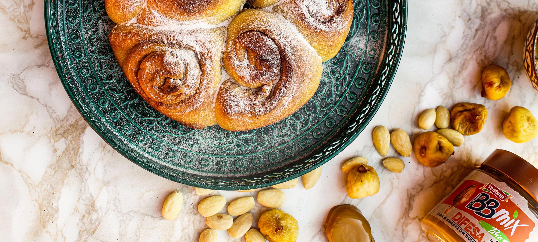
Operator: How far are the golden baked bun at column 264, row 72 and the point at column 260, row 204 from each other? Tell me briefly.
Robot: 14.0 cm
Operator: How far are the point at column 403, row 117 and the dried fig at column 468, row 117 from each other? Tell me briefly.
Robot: 6.0 cm
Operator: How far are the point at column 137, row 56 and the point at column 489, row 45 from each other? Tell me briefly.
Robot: 31.9 cm
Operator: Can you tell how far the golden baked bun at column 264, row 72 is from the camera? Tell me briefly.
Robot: About 26.4 cm.
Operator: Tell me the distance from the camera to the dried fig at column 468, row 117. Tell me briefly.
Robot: Estimated at 35.2 cm.
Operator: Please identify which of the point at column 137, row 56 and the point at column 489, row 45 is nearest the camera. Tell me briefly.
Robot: Should be the point at column 137, row 56.
